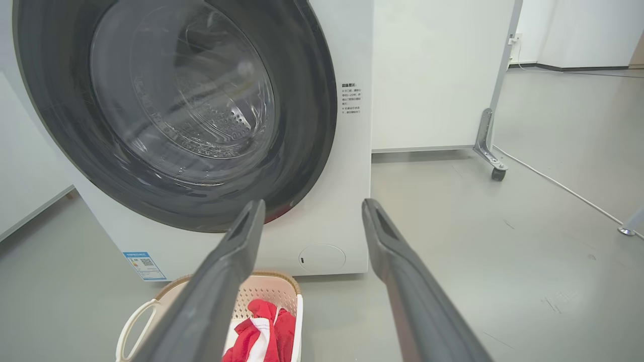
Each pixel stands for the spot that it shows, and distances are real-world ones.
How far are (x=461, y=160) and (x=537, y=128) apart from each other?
0.62m

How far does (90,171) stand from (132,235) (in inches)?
6.52

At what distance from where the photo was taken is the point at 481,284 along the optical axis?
56.5cm

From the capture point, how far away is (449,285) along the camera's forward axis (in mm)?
573

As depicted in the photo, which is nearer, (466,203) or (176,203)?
(176,203)

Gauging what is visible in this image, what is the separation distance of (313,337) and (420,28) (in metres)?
0.98

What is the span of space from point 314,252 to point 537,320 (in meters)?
0.47

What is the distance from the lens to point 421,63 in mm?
877

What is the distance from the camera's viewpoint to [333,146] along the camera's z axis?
43.0 centimetres

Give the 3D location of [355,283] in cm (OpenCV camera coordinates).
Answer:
(8.3, 20.5, 60.8)

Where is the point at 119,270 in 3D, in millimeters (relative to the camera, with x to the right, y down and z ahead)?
(-616, 216, 736)

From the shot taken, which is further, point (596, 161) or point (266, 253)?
point (596, 161)

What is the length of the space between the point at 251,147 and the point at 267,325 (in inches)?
12.29

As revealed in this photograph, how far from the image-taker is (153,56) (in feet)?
1.29

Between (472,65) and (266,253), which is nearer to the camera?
(266,253)

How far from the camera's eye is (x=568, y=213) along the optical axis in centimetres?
72.8

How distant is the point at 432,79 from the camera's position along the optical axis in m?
0.90

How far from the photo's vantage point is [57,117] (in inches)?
15.39

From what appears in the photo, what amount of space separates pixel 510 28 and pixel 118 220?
1.28 meters

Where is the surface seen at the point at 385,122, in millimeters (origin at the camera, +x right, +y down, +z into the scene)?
(257, -313, 994)

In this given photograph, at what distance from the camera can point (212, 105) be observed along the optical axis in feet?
1.45

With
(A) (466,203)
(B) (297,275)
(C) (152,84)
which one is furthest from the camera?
(A) (466,203)

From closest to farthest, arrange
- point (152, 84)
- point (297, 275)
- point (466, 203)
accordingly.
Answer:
point (152, 84) → point (297, 275) → point (466, 203)
